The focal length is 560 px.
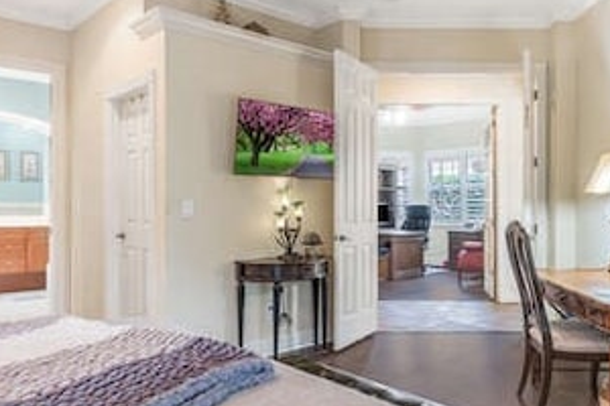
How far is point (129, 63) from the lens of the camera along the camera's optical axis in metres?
4.24

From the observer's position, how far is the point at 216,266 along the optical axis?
13.3 feet

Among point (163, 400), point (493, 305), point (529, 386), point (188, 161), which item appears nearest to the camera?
point (163, 400)

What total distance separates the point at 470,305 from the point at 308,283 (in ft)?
7.95

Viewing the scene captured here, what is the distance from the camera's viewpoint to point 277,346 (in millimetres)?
4198

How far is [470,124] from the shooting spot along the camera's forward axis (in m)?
9.40

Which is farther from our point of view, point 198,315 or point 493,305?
point 493,305

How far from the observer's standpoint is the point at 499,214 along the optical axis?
664cm

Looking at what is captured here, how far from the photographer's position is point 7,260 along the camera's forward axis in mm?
7073

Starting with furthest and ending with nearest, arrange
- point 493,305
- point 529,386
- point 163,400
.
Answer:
point 493,305 > point 529,386 > point 163,400

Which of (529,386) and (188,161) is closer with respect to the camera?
(529,386)

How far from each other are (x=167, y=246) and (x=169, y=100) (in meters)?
0.96

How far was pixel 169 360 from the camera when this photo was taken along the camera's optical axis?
4.86 ft

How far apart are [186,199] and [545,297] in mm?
2408

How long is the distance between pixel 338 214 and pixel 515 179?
3.17m

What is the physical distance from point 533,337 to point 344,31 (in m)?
2.86

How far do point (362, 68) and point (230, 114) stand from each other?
3.79 ft

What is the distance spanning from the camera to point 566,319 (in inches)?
126

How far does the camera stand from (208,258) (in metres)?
4.01

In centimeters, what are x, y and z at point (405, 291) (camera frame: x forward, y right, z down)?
(713, 135, 116)

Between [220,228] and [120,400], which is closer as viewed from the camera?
[120,400]

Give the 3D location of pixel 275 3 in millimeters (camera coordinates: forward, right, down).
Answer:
(4529, -199, -1571)

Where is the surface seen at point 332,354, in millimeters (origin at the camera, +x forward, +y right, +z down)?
(4217, 232, 1164)
